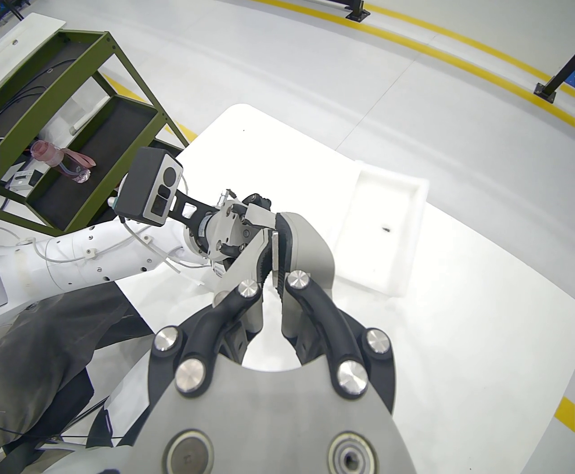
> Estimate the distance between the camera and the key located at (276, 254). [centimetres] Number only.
11.6
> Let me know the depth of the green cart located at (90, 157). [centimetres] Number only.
88.2
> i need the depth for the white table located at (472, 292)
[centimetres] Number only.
39.1
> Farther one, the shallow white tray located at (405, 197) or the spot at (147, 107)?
spot at (147, 107)
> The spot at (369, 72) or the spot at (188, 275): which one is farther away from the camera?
spot at (369, 72)
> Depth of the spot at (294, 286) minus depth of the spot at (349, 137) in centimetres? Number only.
-121.7
